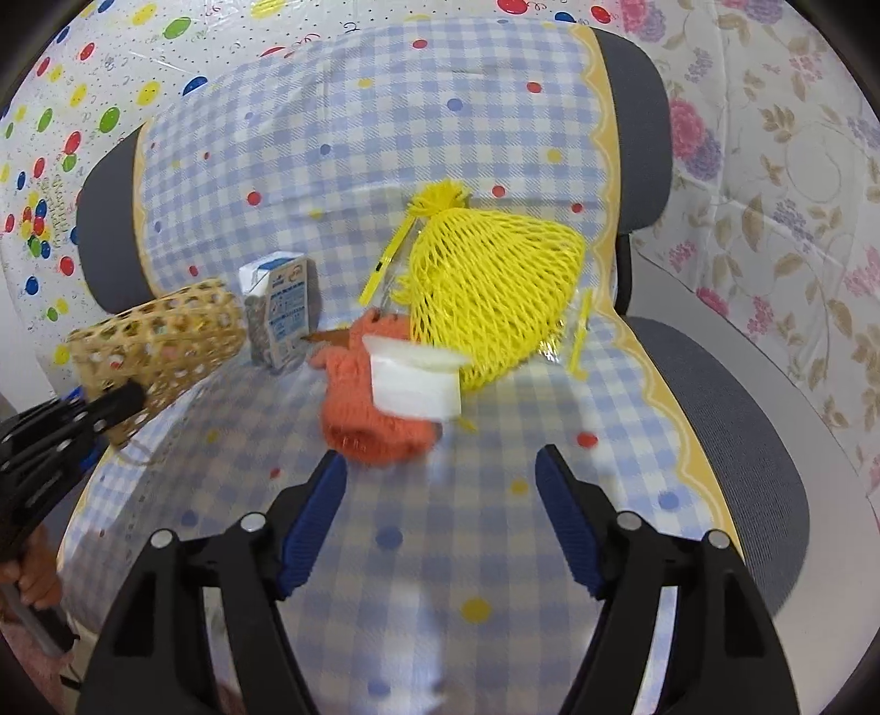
is the folded white tissue thinner than 0.1 meters across Yep.
Which is nearer to the camera, would you say: the folded white tissue or the small milk carton? The folded white tissue.
For this image, determine the depth of the orange knitted cloth. ~0.198 meters.
